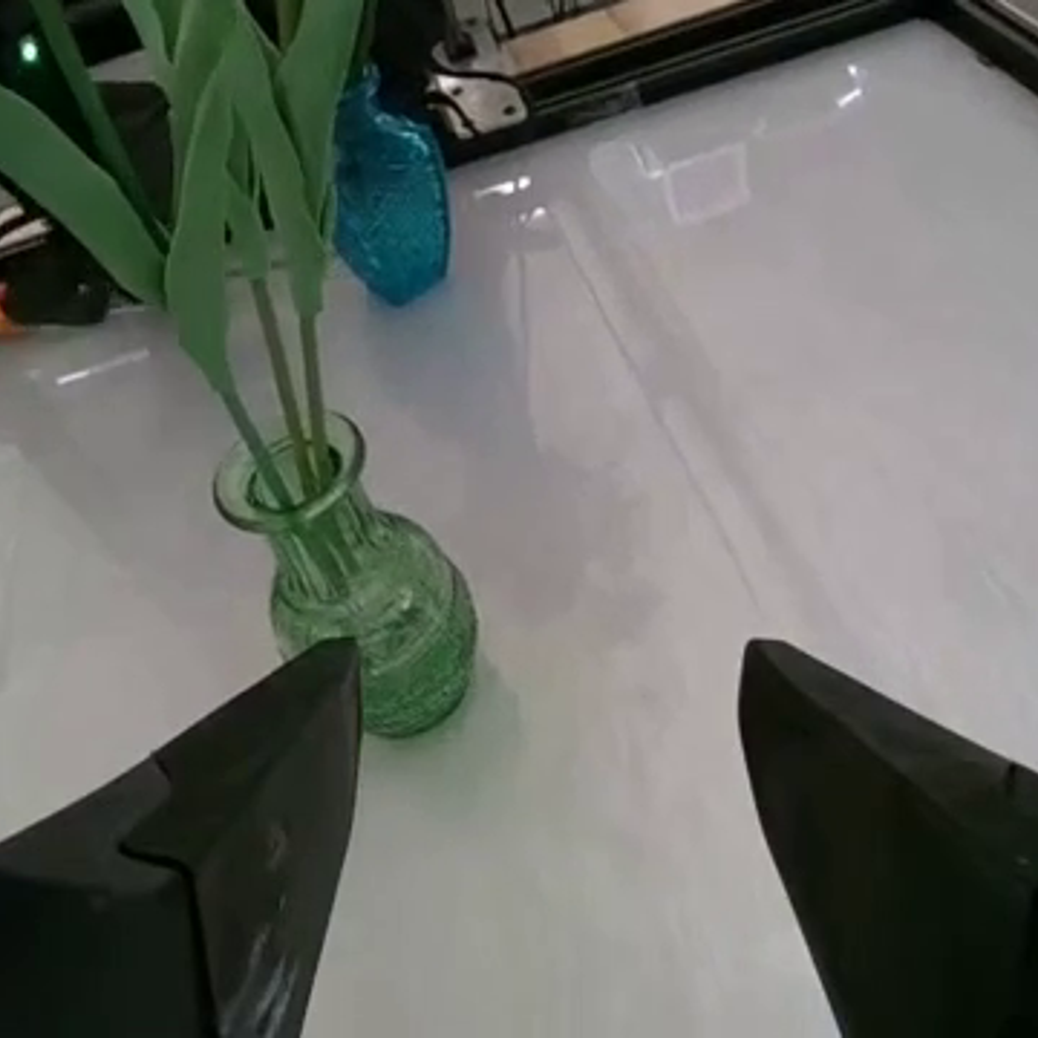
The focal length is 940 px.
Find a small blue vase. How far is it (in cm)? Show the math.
Location: (387, 157)
Endpoints: (392, 113), (392, 304)
Size in the image = 304 - 113 = 191 px
Physical size: about 10.6 cm
Depth = focal length * physical size / size in the image = 940 * 10.6 / 191 = 52.2 cm
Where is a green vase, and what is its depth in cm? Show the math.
Location: (370, 586)
Endpoints: (275, 629), (420, 525)
Size in the image = sqrt((420 - 275)^2 + (629 - 525)^2) = 178 px
Physical size: about 6.4 cm
Depth = focal length * physical size / size in the image = 940 * 6.4 / 178 = 33.8 cm
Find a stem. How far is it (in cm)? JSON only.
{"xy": [304, 465], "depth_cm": 29.5}
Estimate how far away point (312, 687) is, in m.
0.090
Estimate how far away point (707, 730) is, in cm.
34.6
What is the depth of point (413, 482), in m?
0.469
